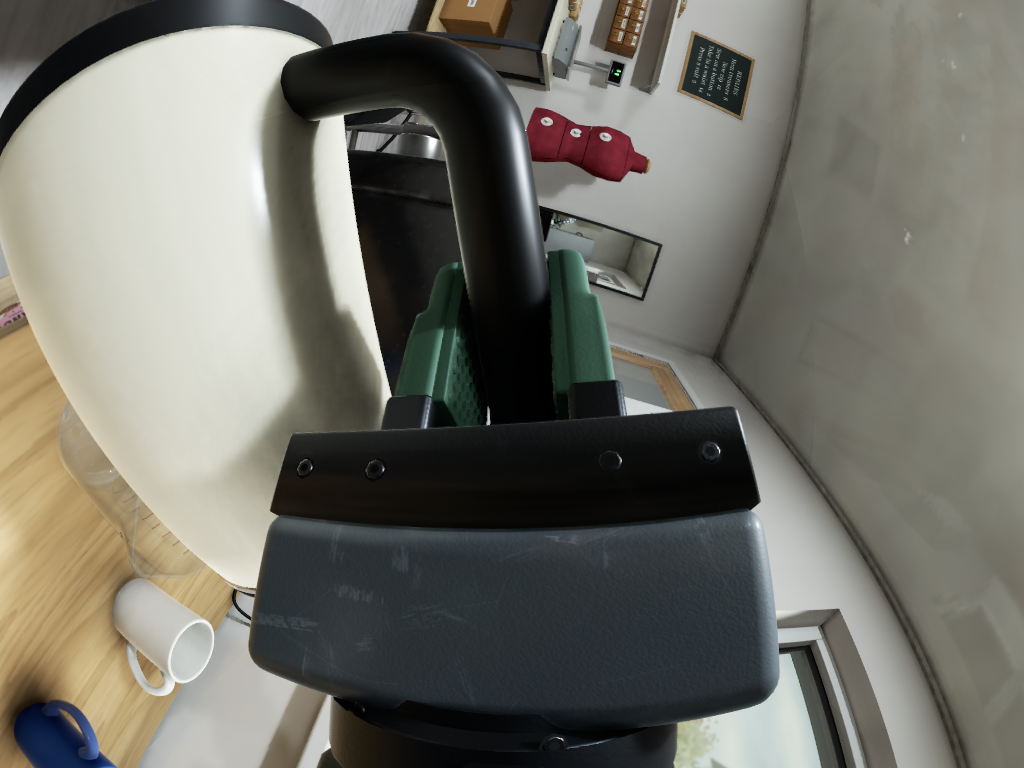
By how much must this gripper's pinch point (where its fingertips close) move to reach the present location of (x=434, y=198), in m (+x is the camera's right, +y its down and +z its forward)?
(-0.057, -0.104, 0.122)

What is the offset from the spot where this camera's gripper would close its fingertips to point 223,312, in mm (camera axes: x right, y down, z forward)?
(-75, 10, -51)

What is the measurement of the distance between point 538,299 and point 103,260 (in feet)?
0.375

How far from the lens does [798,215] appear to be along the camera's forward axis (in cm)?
178.1

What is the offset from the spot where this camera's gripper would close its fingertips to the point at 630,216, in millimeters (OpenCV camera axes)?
(782, -1079, 2179)

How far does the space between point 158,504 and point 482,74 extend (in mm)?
159

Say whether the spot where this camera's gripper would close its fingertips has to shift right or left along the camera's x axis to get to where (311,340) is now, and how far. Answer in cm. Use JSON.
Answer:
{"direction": "left", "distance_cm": 6.1}

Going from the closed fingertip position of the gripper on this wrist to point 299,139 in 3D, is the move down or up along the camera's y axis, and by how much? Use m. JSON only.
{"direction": "up", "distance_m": 0.042}

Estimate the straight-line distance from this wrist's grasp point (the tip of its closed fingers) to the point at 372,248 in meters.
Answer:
0.192

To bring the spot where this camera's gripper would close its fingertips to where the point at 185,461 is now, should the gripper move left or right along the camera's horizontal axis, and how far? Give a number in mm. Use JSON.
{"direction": "left", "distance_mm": 95}

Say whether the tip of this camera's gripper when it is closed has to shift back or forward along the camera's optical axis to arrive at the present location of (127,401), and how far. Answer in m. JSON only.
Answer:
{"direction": "back", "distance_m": 0.062}

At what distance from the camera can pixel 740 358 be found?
2285 millimetres

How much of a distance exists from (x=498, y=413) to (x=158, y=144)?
0.120 metres

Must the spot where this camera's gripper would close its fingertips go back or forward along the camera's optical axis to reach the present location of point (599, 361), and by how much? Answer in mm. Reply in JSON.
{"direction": "back", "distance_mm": 45}

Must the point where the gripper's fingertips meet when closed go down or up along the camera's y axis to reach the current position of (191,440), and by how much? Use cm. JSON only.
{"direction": "down", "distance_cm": 4.4}

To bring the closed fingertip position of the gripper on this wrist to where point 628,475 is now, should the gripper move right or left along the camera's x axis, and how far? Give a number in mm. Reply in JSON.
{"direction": "right", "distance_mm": 17}

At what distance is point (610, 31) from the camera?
1.639 metres

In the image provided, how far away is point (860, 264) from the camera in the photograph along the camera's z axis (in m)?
1.238

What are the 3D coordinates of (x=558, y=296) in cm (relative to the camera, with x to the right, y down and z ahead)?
(1.2, -2.3, 9.8)

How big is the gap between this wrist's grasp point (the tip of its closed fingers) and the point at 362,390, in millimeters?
62
